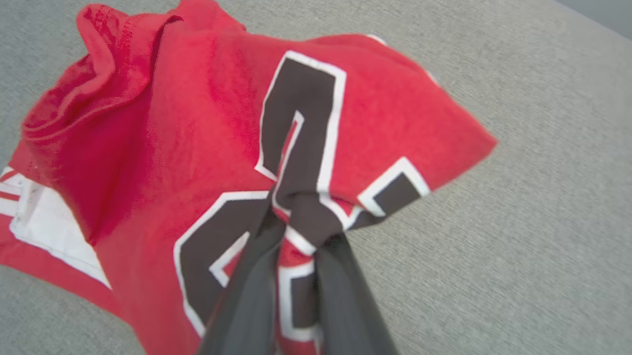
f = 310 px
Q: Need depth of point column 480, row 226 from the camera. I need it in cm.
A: Maybe 19.1 centimetres.
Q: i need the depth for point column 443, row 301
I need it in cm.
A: Its depth is about 17.7 centimetres.
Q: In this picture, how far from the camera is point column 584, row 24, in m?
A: The camera is 0.271 metres from point column 584, row 24.
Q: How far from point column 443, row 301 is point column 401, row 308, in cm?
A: Close to 2.4 centimetres.
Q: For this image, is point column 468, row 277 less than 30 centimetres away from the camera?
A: yep
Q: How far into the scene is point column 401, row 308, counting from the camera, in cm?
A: It's roughly 17.3 centimetres from the lens.
